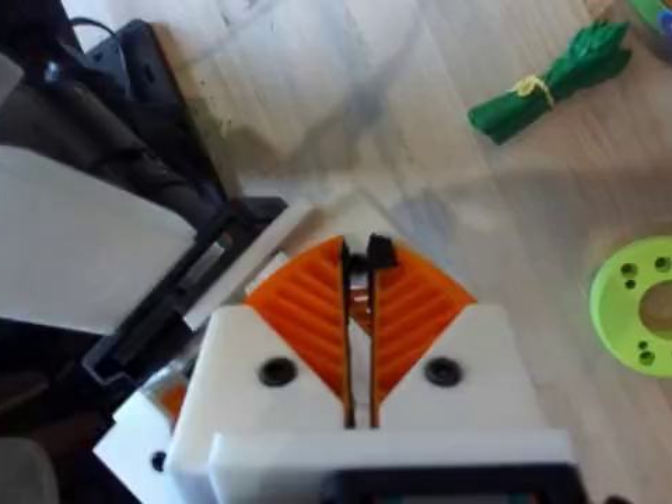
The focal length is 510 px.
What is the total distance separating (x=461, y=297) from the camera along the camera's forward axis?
158mm

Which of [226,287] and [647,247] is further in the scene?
[647,247]

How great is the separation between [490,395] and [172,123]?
36.2 centimetres

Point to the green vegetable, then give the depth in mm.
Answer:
(553, 77), 322 mm

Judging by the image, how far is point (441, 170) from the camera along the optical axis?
372 millimetres

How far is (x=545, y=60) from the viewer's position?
34.6 centimetres

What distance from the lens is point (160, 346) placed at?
23.5 centimetres

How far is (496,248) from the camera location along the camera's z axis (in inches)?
14.44

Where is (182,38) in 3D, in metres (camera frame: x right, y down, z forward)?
(-0.126, -0.177, 0.424)

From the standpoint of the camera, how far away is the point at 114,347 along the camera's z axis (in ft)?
0.744

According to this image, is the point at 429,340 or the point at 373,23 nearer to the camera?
the point at 429,340

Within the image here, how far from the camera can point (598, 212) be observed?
1.132ft

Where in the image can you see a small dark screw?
(380, 252)

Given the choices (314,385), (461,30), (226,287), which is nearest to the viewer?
(314,385)

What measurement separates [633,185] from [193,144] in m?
0.330

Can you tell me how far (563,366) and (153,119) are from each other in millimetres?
357

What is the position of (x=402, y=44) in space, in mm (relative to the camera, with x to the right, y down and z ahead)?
(49, -153, 372)

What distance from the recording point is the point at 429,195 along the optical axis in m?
0.377

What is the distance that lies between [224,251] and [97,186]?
52mm
